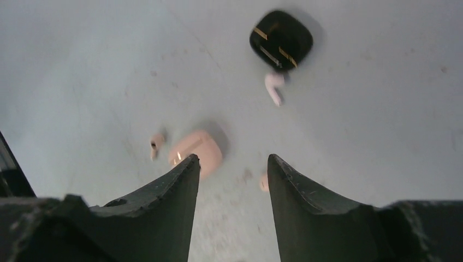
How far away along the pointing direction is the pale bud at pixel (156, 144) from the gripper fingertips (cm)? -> 6.7 cm
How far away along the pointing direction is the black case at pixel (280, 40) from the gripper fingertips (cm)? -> 10.8 cm
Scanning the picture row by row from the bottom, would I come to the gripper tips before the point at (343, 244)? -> no
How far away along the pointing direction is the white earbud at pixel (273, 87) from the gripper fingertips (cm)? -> 9.4 cm
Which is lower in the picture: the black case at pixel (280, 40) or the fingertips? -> the fingertips
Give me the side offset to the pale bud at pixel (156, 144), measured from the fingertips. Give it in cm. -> left: 8.1 cm
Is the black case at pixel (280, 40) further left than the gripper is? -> no
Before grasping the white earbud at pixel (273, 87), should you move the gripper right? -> yes
